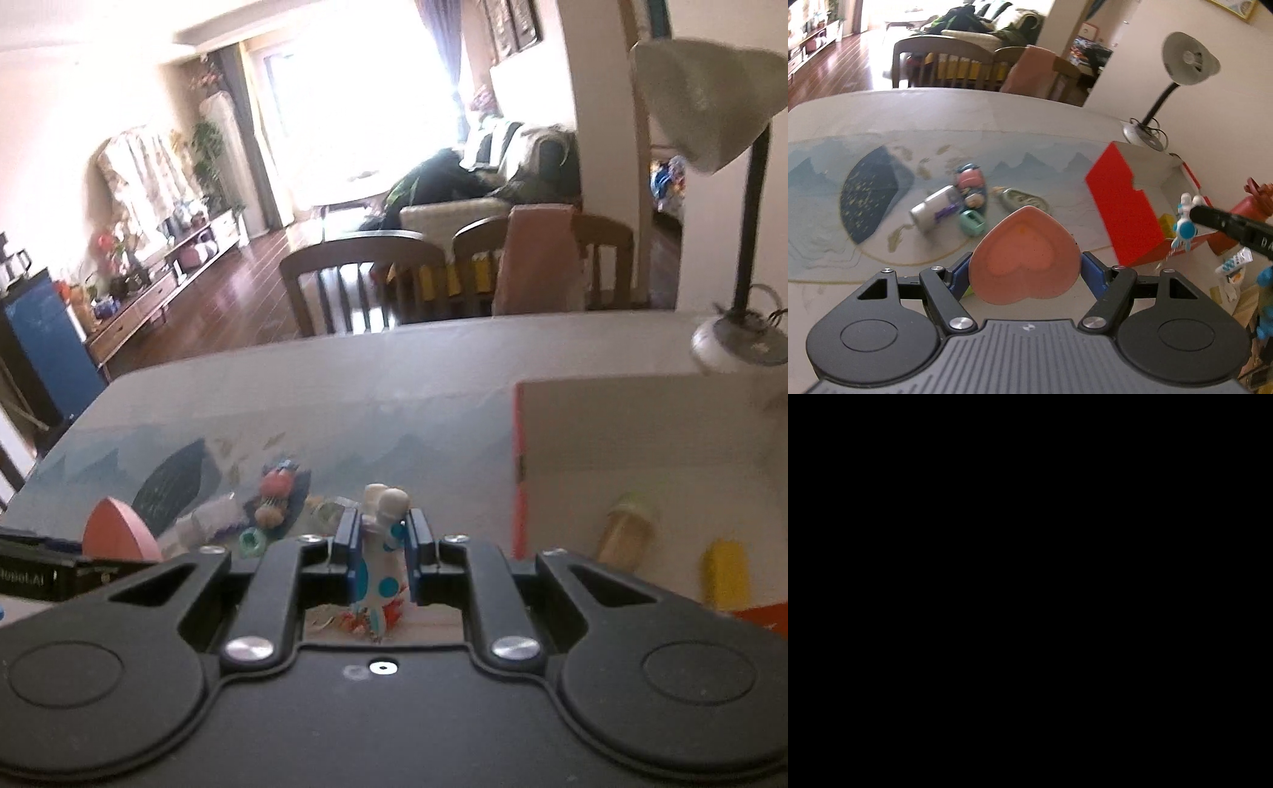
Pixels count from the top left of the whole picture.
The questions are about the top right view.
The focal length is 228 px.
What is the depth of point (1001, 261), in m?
0.126
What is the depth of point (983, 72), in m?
0.812
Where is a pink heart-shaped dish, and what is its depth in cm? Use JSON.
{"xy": [1026, 258], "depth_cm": 12.8}
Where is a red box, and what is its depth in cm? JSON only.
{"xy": [1121, 206], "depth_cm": 35.7}
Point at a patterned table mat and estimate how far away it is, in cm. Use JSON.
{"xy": [878, 182], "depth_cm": 29.8}
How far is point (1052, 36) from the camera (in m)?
1.630
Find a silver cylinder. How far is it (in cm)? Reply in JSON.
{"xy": [933, 209], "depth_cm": 27.4}
